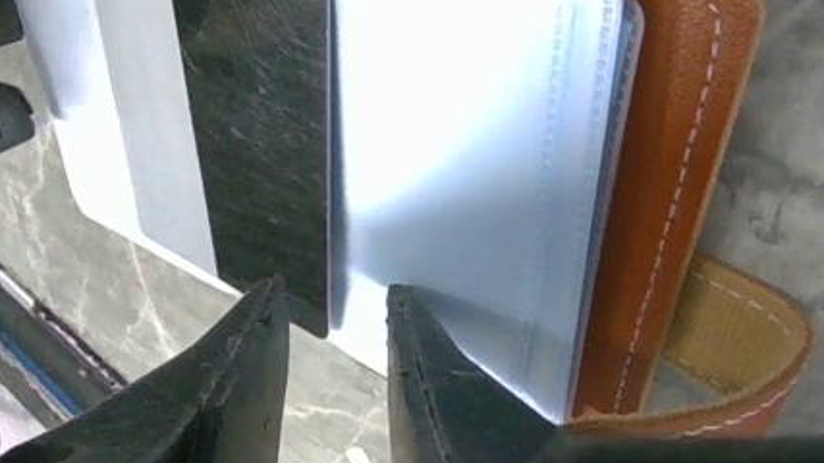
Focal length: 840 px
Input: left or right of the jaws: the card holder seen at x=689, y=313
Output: Right.
